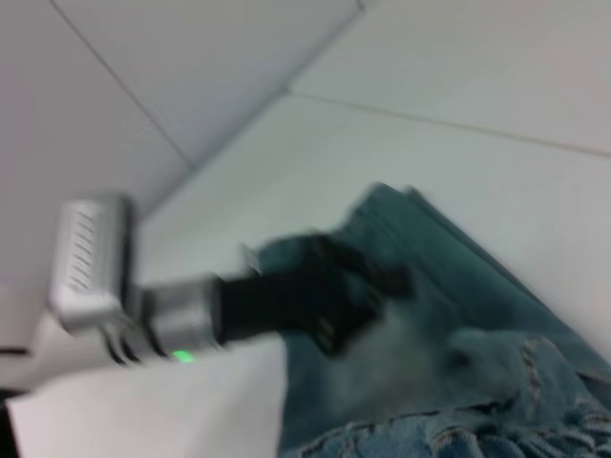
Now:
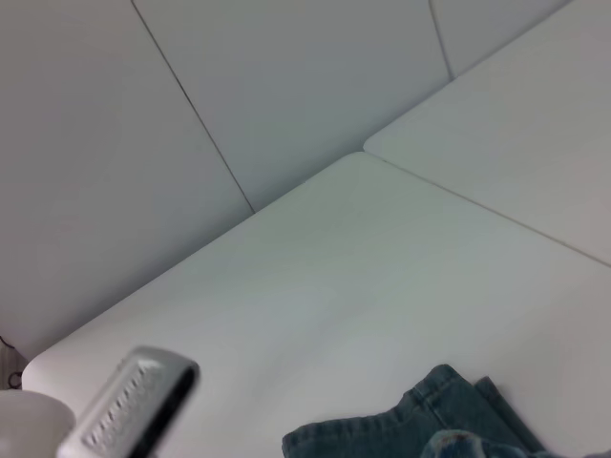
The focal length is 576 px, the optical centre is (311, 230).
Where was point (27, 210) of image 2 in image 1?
out of view
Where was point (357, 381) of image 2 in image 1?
hidden
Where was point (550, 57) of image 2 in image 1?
out of view
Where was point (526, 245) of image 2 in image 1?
[451, 149]
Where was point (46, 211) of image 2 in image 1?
out of view
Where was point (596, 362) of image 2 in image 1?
[517, 227]
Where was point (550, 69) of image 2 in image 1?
out of view
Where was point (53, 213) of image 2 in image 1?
[8, 210]
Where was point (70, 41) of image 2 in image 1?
out of view
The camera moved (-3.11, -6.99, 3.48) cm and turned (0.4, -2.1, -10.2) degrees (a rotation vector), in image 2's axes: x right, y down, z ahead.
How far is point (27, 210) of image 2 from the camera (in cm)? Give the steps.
Match in image 1: out of view, so can't triangulate
Depth ≈ 76.2 cm
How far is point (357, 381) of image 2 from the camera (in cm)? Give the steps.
Match in image 1: hidden, so can't triangulate
Depth ≈ 54.5 cm
